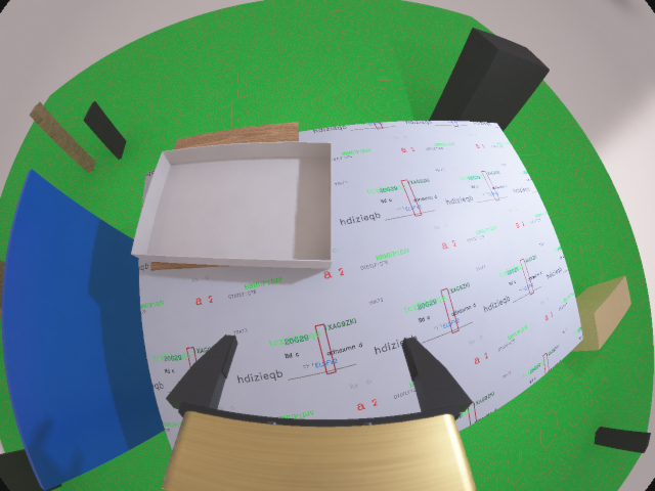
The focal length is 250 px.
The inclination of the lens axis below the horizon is 71 degrees.
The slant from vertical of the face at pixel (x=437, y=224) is 90 degrees.
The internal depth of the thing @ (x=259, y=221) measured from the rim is 0.046 m.
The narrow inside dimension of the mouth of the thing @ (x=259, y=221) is 0.227 m.
